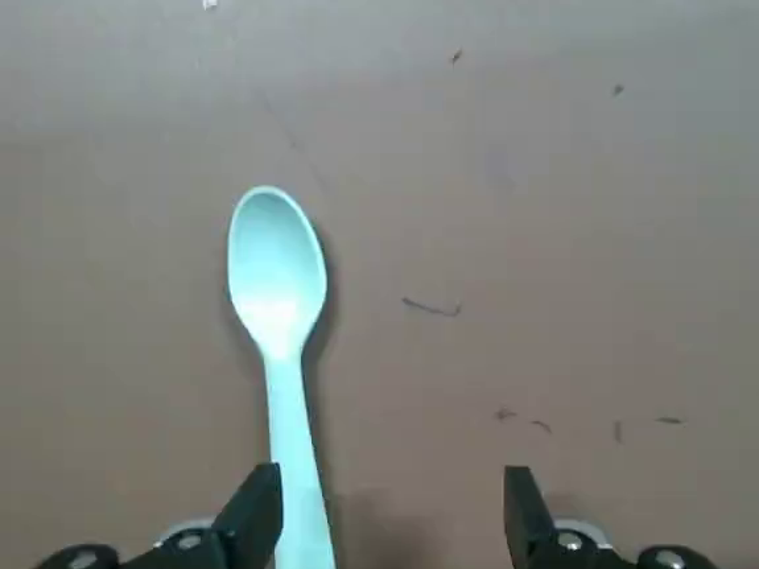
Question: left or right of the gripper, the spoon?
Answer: Left.

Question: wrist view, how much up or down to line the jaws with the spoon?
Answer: Up 64 mm.

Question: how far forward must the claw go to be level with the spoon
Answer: Approx. 27 mm.

